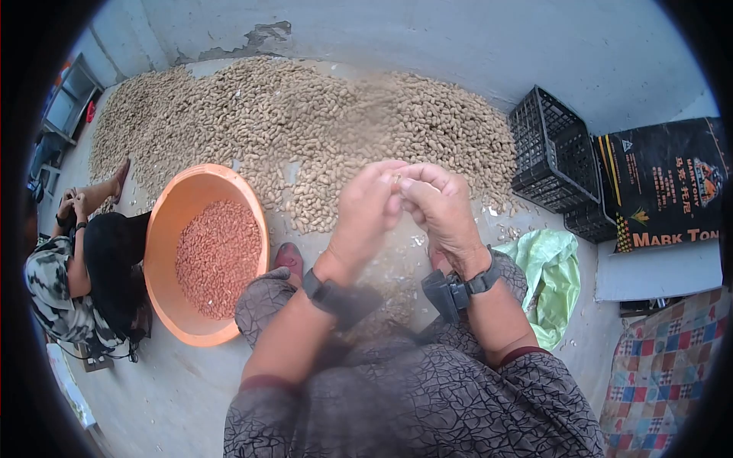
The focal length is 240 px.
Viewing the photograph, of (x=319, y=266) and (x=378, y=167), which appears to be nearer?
(x=319, y=266)

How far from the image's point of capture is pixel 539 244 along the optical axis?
0.58m

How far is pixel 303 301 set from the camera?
0.777 ft

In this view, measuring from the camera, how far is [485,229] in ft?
2.71

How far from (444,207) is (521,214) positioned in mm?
799

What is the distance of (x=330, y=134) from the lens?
2.384 ft

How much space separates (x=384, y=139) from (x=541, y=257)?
599 millimetres

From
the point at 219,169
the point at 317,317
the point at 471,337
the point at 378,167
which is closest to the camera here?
the point at 317,317

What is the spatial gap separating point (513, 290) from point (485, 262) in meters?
0.13

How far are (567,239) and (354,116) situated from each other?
800 millimetres

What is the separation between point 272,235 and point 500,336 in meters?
0.68

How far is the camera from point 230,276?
1.975 ft

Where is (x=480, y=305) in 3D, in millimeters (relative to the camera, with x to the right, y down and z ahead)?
(128, 94, 274)

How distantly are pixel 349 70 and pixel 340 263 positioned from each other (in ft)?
3.47

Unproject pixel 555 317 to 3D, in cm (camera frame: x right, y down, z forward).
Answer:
(60.6, 29.4, 61.1)

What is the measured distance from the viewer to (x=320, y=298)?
0.24 meters

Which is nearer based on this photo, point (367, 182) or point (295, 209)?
point (367, 182)

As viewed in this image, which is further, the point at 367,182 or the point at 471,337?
the point at 471,337

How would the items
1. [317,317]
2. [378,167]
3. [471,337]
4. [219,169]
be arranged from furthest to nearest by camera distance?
1. [219,169]
2. [471,337]
3. [378,167]
4. [317,317]

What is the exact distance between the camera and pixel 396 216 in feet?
0.82

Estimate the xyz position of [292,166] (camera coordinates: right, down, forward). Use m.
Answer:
(-0.313, -0.230, 0.761)

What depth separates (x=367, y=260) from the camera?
0.821 ft

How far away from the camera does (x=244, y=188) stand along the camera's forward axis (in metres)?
0.53
